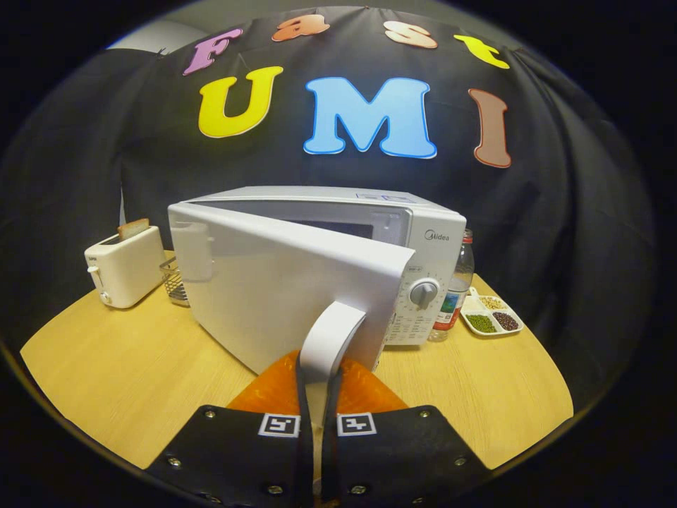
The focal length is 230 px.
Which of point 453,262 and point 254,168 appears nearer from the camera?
point 453,262

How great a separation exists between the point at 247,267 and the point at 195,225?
0.094 metres

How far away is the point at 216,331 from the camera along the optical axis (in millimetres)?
274

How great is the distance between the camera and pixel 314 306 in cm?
13.8

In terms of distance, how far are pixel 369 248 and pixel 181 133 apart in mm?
864

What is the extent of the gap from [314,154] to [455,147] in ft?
1.255

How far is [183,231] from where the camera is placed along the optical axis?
228mm

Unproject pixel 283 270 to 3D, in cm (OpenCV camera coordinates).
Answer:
(-3.4, 1.2, 14.3)

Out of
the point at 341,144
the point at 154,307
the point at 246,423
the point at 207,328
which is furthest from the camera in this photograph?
the point at 341,144

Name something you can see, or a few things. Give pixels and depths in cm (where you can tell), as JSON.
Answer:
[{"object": "door", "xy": [271, 289], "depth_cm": 15.7}, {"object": "wooden table", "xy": [109, 367]}, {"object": "toaster", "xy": [124, 267], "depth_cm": 33.3}, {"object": "bottle", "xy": [460, 282], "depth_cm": 29.8}, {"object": "small wire basket", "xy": [173, 281]}, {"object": "divided snack dish", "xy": [491, 315], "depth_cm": 38.1}]

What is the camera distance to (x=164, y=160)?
597 mm

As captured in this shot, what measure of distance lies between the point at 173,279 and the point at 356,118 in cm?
64.8

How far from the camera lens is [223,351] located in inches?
11.64

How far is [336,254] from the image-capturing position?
0.389ft

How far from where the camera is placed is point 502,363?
0.892 ft

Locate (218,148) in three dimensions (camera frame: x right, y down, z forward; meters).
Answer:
(-0.367, -0.388, 0.584)

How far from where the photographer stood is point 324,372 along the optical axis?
104mm

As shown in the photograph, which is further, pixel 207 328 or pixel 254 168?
pixel 254 168
